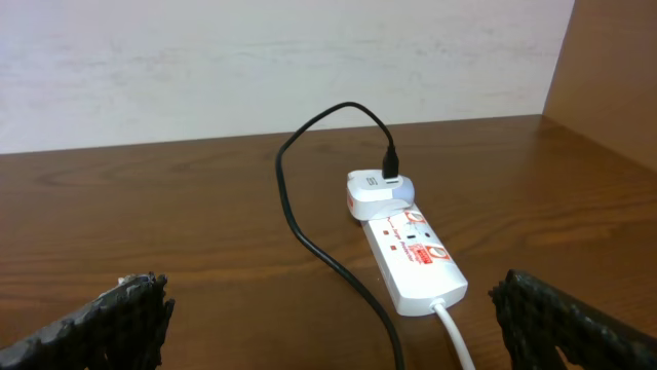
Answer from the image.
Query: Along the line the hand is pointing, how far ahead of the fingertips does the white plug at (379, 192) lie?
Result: 23.5 centimetres
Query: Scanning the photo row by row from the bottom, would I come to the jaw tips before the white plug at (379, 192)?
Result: yes
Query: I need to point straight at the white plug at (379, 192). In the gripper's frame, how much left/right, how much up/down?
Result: right: 5.3 centimetres, down: 7.9 centimetres
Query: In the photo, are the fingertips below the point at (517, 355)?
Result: no
